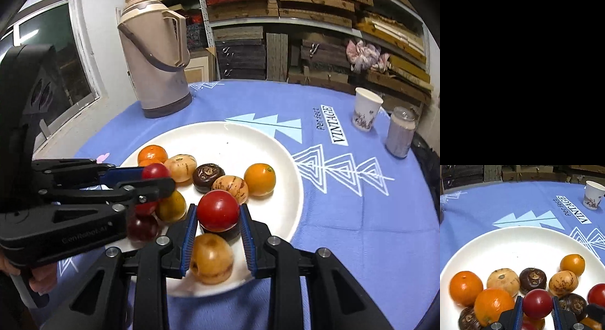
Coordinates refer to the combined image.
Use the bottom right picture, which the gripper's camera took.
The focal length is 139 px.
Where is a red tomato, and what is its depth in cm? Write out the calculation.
Position in the image: (537, 304)
Edges: (522, 304), (552, 304)
Span in the image = 552 - 522 = 30 px
Real span: about 2.5 cm
Distance = focal length * real span / span in the image = 139 * 2.5 / 30 = 11.6 cm
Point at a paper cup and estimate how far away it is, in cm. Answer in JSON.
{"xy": [594, 194], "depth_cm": 37.0}
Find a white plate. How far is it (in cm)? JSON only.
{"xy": [514, 233], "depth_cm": 24.3}
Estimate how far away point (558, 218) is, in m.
0.348
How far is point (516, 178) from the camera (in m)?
1.082
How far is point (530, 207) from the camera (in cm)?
36.7
